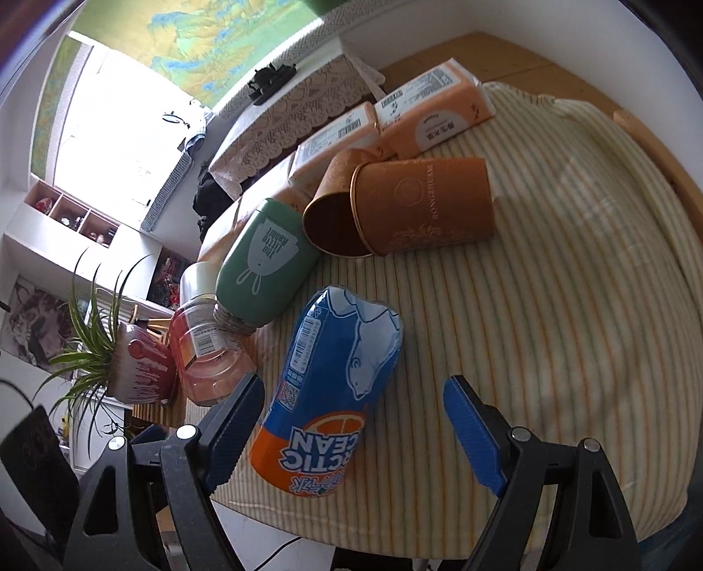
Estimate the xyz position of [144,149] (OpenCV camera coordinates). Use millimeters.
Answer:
(-2082, -1545, 1763)

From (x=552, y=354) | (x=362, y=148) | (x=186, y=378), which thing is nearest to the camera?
(x=552, y=354)

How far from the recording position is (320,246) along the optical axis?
0.221 metres

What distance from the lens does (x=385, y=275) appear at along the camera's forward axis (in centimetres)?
21.0

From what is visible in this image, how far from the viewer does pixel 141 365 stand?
1.195ft

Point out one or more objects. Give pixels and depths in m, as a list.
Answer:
- orange paper cup [336,207]: 0.184 m
- red-labelled jar [207,347]: 0.213 m
- green bottle [266,268]: 0.213 m
- potted plant [128,365]: 0.341 m

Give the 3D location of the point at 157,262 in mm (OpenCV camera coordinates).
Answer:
(-1871, -399, 2080)

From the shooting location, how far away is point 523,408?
4.69 inches

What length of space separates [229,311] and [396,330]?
15.4 cm

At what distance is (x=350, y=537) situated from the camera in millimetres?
144

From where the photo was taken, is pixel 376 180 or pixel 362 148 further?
pixel 362 148

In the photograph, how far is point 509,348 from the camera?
0.136 m

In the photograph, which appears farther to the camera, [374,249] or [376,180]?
[374,249]

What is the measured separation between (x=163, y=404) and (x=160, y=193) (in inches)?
75.96

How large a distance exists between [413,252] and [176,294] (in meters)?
2.618

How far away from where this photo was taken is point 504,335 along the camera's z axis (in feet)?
0.462

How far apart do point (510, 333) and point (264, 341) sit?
228 millimetres

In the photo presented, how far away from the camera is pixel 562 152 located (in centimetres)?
13.9
